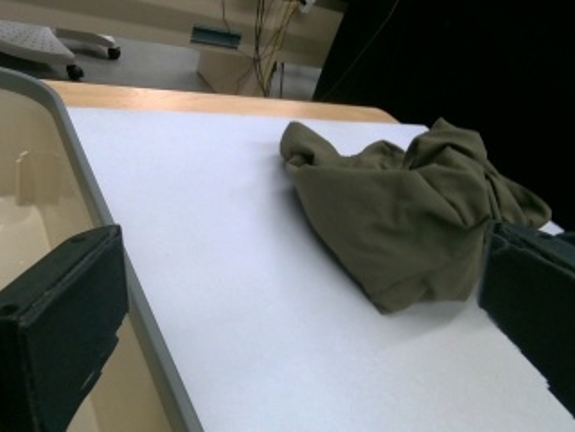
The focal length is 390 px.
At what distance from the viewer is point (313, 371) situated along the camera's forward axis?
9.74 inches

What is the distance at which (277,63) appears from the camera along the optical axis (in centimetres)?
177.1

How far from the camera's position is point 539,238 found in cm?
8.3

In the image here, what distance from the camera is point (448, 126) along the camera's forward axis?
0.322m

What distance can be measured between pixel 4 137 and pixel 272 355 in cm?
21.3

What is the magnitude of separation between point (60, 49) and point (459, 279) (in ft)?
5.898

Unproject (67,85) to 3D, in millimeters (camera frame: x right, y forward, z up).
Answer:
(-254, 432, 150)

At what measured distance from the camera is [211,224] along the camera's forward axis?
1.038 feet

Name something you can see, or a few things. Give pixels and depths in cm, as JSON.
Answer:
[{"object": "garment", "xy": [410, 211], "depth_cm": 28.2}]

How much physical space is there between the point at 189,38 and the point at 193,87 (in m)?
0.531

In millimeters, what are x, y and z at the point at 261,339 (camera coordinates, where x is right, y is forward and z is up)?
(-17, 251, -79)

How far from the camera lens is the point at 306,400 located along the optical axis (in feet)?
0.753

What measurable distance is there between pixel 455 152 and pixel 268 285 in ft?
0.559

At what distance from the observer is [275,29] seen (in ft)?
5.281

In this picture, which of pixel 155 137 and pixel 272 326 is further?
pixel 155 137

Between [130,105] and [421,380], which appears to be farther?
[130,105]

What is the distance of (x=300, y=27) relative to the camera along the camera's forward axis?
1678 mm
